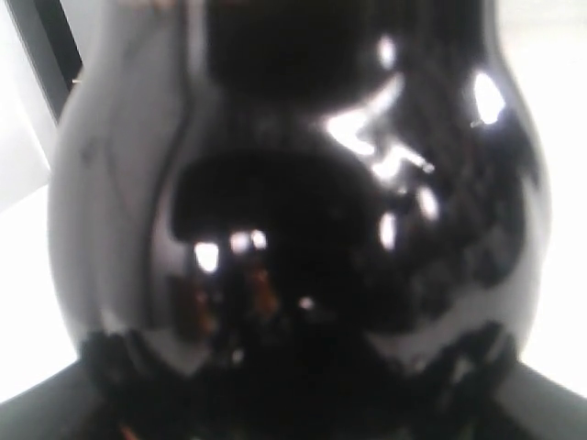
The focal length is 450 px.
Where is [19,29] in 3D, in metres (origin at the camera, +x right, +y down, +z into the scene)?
(-0.483, -0.302, 0.810)

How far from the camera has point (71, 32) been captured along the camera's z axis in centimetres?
86.9

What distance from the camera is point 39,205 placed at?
44.0cm

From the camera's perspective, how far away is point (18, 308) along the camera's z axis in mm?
322

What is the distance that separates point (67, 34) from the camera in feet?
2.84

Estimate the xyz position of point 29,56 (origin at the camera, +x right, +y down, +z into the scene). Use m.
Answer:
(-0.478, -0.262, 0.833)

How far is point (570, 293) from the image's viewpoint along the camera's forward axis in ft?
0.86

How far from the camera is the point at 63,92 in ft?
2.93

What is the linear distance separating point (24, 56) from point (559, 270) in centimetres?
90.0

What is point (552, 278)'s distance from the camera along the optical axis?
10.78 inches

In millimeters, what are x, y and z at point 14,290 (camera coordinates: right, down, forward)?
(-208, 68, 342)

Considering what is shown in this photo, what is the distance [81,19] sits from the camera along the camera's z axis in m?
0.87

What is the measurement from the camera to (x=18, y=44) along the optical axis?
814mm
